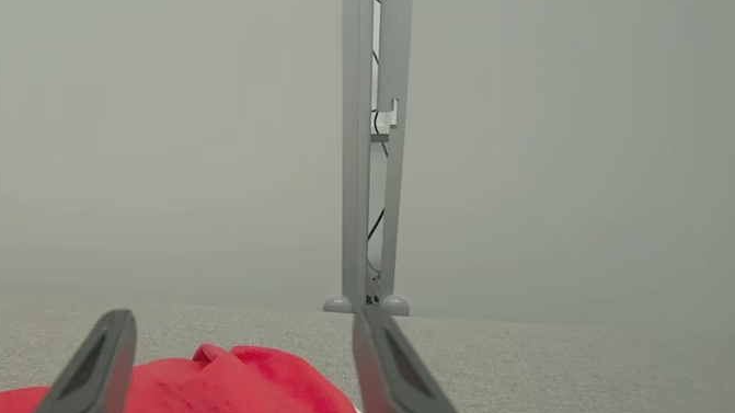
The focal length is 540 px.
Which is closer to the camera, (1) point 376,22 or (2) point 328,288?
(1) point 376,22

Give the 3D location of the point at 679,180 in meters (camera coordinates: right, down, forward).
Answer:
(0.345, -0.025, 0.710)

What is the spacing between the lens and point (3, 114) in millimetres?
664

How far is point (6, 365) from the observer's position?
33.3 centimetres

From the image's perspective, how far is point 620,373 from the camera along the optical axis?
39.0cm

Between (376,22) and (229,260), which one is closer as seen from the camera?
(376,22)

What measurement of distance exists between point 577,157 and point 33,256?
74.2cm

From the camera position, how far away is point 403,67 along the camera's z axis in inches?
26.66

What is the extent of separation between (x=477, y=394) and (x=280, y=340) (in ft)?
0.464

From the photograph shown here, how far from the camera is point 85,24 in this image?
25.16 inches

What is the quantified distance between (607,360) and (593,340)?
0.036 meters

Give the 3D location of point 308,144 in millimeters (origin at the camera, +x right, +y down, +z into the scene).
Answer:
(-75, -78, 694)

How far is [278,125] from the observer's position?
685mm

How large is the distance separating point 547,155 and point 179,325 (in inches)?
18.94

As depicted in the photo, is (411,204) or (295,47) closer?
(295,47)

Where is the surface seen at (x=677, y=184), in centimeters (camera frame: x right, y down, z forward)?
(34.3, -2.0, 71.1)

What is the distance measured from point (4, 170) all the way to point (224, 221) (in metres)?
0.326

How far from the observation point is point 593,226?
729mm

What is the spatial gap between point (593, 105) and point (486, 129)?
11.1 centimetres

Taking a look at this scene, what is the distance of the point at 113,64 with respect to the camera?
2.145 ft

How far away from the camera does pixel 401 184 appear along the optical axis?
719mm
